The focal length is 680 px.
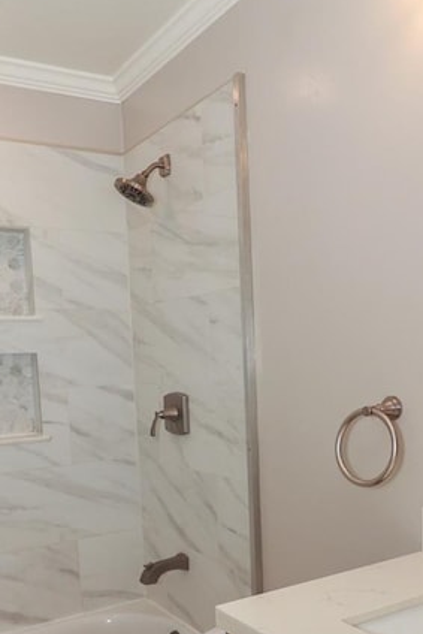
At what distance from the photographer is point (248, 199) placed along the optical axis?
202cm

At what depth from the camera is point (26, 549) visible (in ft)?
8.10

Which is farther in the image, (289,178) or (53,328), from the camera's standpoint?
(53,328)

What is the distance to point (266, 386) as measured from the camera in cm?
194

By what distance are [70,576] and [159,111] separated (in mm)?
1747

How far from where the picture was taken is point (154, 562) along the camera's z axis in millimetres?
2431

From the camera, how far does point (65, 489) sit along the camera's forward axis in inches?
101

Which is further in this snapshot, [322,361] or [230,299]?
[230,299]

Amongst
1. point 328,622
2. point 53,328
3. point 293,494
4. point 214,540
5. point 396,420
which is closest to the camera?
point 328,622

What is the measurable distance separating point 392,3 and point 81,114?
145cm

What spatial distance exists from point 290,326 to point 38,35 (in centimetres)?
131

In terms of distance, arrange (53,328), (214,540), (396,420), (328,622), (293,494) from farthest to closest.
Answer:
(53,328)
(214,540)
(293,494)
(396,420)
(328,622)

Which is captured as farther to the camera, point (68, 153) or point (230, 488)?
point (68, 153)

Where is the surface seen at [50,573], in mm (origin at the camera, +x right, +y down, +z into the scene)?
(-624, 992, 2505)

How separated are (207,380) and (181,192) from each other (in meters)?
0.63

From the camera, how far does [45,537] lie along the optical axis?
2.51 metres

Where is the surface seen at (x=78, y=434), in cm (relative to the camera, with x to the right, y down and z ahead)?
(-52, 47, 262)

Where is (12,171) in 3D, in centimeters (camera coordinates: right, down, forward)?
(-72, -50, 259)

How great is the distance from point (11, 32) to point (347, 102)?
1.23 meters

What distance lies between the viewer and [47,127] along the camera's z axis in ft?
8.73

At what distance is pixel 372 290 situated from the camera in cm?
159

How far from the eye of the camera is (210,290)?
220cm

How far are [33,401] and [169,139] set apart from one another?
1.07 m
